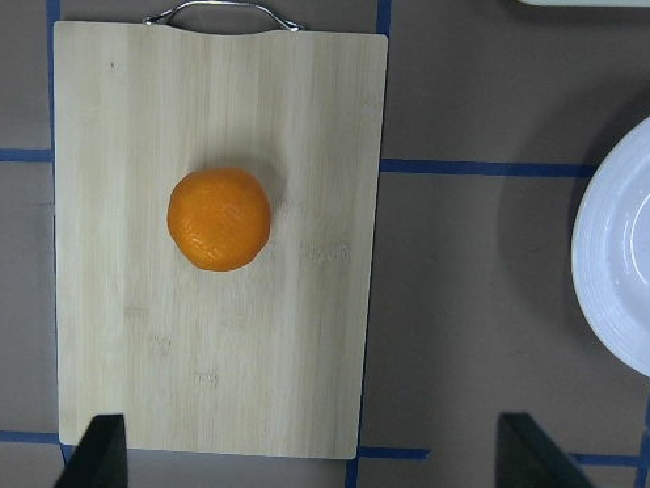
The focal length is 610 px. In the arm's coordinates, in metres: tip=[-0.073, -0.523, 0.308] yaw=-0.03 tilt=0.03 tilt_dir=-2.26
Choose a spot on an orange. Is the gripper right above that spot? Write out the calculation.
Orange: at (216, 218)
Going straight down, the gripper lands at: (285, 233)
Error right in the picture: about -0.045 m
Error up in the picture: about 0.022 m
Picture right, in the arm's axes = (cos(yaw), sin(yaw)) = (cos(-0.03), sin(-0.03)) = (1.000, -0.030)
Picture up, in the arm's axes = (-sin(yaw), cos(yaw)) = (0.030, 1.000)
Move = error right * picture right + error up * picture up = -0.045 * (1.000, -0.030) + 0.022 * (0.030, 1.000) = (-0.044, 0.023) m
New position = tip + move = (-0.073, -0.523) + (-0.044, 0.023) = (-0.117, -0.500) m
Distance to move = sqrt((-0.044)^2 + 0.023^2) = 0.050 m
Lined up (within 0.02 m)? 0.050 >= 0.02, so no
